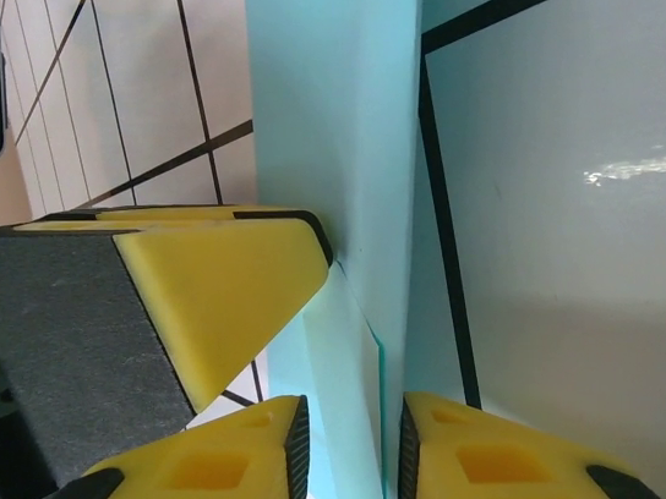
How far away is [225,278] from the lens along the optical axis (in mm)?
93

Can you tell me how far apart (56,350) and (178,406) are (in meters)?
0.024

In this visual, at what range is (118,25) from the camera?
22.0 centimetres

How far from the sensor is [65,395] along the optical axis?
0.089 m

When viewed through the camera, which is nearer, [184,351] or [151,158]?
[184,351]

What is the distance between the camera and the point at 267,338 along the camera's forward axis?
9.6 centimetres

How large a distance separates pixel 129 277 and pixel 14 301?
0.073 feet

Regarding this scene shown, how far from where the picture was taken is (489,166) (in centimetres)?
8.7

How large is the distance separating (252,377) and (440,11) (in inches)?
5.65

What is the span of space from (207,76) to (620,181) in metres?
0.135

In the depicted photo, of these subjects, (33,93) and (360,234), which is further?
(33,93)

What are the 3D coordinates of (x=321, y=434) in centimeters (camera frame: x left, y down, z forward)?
(0.3, 5.4, 14.3)

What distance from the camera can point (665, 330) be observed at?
7.0 cm

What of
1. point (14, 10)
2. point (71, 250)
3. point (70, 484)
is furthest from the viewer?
point (14, 10)

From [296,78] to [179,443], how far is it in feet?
0.295

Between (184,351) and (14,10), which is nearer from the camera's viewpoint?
(184,351)

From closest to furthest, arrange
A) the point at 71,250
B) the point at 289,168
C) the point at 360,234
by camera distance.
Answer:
the point at 71,250
the point at 360,234
the point at 289,168

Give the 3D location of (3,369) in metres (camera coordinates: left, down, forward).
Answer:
(0.061, 0.022, 0.089)

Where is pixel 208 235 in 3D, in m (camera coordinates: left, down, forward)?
(0.024, -0.003, 0.092)

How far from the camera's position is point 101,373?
0.288ft

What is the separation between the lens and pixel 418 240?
0.342 ft

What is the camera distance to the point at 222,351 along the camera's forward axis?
9.0 cm

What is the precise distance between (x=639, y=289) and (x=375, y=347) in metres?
0.055
